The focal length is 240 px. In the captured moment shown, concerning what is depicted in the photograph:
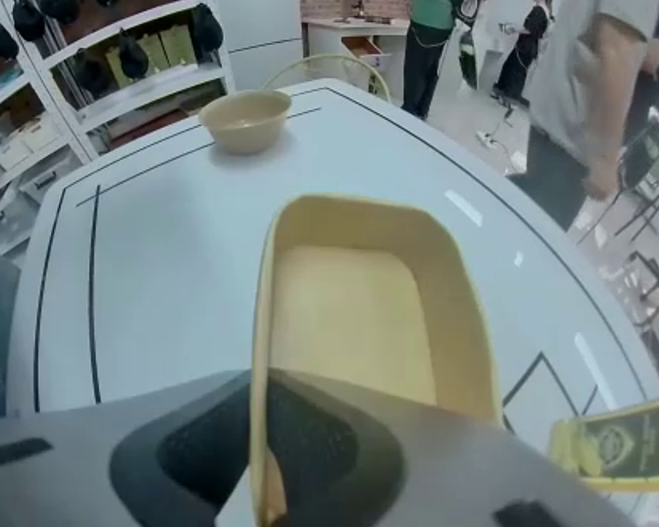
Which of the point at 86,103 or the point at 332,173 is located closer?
the point at 332,173

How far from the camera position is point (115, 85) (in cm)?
85.7

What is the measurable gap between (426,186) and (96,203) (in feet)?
1.319

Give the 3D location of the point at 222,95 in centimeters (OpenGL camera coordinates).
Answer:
(-69.3, 120.7, -136.6)

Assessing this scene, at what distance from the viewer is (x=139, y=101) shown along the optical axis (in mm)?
881

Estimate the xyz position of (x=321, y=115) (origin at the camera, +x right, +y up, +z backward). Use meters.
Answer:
(-0.003, 0.220, -0.330)

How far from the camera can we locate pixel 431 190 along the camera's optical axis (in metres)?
0.252

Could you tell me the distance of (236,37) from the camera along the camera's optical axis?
3.135ft

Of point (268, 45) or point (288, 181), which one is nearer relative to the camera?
point (288, 181)

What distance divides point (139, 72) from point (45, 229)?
1.209 metres

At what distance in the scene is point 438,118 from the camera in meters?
1.991

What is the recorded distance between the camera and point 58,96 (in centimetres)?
55.3

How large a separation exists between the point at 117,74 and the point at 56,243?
1.520 m

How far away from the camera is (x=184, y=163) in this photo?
0.841 ft

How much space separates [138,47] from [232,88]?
1.896 ft

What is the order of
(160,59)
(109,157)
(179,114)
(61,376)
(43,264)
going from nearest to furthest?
1. (61,376)
2. (43,264)
3. (109,157)
4. (160,59)
5. (179,114)

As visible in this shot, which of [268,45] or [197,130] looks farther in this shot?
[268,45]

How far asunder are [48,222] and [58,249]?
81 mm

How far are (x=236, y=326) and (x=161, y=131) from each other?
1.203 ft

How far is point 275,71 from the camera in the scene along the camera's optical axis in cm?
123.6

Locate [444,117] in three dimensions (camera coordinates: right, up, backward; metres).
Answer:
(1.120, 1.304, -2.028)

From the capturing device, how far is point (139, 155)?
0.872 ft

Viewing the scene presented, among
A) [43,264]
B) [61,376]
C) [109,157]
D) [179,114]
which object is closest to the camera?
[61,376]
